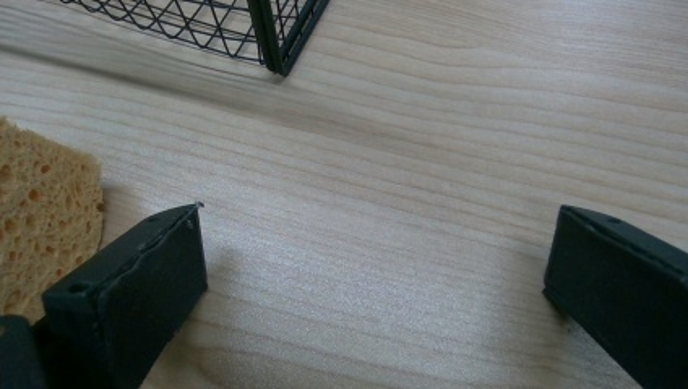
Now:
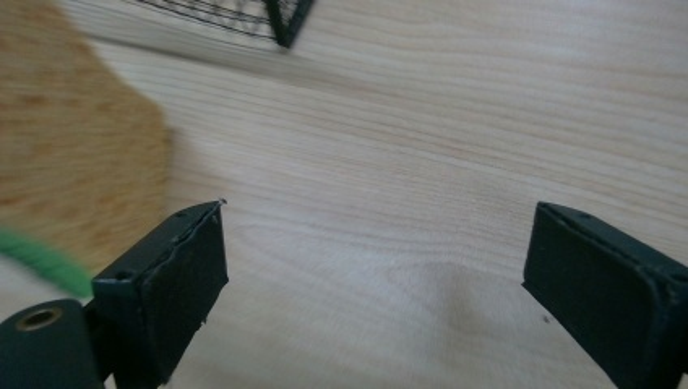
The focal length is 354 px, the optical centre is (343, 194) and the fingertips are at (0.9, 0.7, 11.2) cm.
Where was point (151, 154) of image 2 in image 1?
[73, 229]
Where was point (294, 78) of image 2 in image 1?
[290, 117]
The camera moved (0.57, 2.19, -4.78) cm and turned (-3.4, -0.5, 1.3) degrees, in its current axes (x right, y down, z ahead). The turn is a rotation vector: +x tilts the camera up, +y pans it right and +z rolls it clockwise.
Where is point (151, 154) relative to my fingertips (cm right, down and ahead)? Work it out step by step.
In image 1: (73, 229)
Lens distortion: small
Corrected for the turn = (73, 229) rotated by (3.4, 0.5, -1.3) degrees = (80, 214)
Parallax in x = 80 - 151 = -71 px
Pixels from centre = 80 - 343 = -263 px
Depth = (focal length · move right - pixels from centre · move ahead) / parallax = (354 · 0.57 - (-263) · (-4.78)) / (-71) = (201.78 - 1257.14) / (-71) = -1055.36 / (-71) = 14.9 cm
Right of the camera = (x - centre x) · depth / focal length = (151 - 343) · 14.9 / 354 = -8.1 cm
Down from the camera = (y - centre y) · depth / focal length = (154 - 194) · 14.9 / 354 = -1.7 cm
Offset = (right, down, depth) - fingertips = (-8.1, -1.7, 14.9) - (0.9, 0.7, 11.2) = (-9.0, -2.4, 3.7) cm
Between the fingers? no
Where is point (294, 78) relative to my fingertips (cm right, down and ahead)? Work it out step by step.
In image 1: (290, 117)
Lens distortion: small
Corrected for the turn = (290, 117) rotated by (3.4, 0.5, -1.3) degrees = (290, 96)
Parallax in y = 96 - 78 = 18 px
Pixels from centre = 96 - 194 = -98 px
Depth = (focal length · move down - pixels from centre · move ahead) / parallax = (354 · 2.19 - (-98) · (-4.78)) / 18 = (775.26 - 468.44) / 18 = 306.82 / 18 = 17.0 cm
Right of the camera = (x - centre x) · depth / focal length = (294 - 343) · 17.0 / 354 = -2.4 cm
Down from the camera = (y - centre y) · depth / focal length = (78 - 194) · 17.0 / 354 = -5.6 cm
Offset = (right, down, depth) - fingertips = (-2.4, -5.6, 17.0) - (0.9, 0.7, 11.2) = (-3.3, -6.3, 5.8) cm
Between the fingers? no
